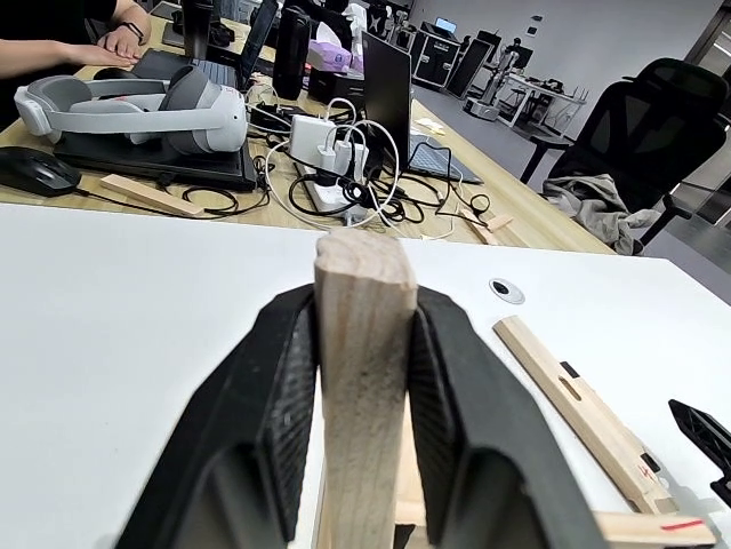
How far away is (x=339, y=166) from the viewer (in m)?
0.60

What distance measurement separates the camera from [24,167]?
0.39m

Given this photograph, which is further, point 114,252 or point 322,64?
point 322,64

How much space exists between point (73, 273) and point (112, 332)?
8.4 cm

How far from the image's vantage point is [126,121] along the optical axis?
0.45 metres

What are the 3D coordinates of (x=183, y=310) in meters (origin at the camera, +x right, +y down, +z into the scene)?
(-0.175, 0.027, 0.337)

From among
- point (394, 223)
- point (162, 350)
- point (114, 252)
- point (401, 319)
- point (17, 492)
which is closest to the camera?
point (401, 319)

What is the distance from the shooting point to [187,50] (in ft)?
3.38

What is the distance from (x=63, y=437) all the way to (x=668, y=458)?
57.0cm

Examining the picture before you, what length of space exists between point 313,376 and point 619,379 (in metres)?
0.53

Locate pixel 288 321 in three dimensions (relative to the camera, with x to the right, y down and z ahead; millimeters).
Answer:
(-16, 8, 73)

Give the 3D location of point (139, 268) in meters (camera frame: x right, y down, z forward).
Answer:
(-0.230, -0.015, 0.359)

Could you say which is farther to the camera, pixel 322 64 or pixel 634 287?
pixel 322 64

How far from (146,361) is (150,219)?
20.9cm

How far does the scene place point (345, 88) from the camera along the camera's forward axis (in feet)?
3.62

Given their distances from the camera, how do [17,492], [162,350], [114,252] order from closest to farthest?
[17,492], [162,350], [114,252]

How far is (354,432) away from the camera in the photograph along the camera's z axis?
9.3cm

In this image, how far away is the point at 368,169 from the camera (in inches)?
28.68

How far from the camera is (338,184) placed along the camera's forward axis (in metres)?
0.60

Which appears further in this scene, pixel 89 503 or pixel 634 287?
pixel 634 287

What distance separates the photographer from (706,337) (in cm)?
62.6

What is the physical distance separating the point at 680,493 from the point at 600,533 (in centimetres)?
46.3

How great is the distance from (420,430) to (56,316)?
1.160ft
